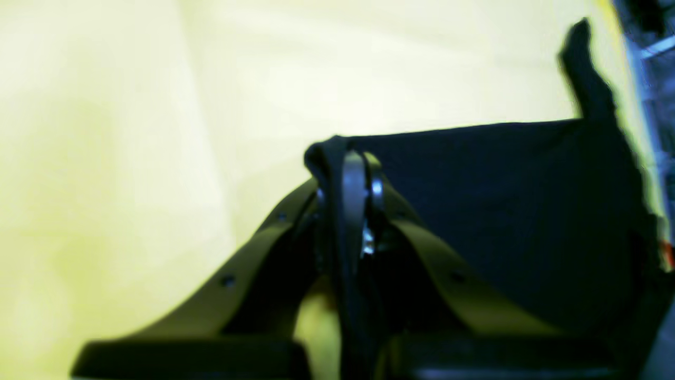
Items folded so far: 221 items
Which is closest to the camera between pixel 463,97 and pixel 79,111?
Pixel 79,111.
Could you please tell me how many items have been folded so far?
221 items
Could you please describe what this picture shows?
A dark gripper reaches in from the bottom edge toward a piece of dark, cloth-like material lying on a pale yellowish surface, with a blurry, cluttered area at the right edge.
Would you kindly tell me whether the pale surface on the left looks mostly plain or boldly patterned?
Mostly plain
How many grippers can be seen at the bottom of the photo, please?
One
I'm trying to figure out if the point at 501,211 or pixel 41,46 is closer to the camera. Which?
Pixel 41,46.
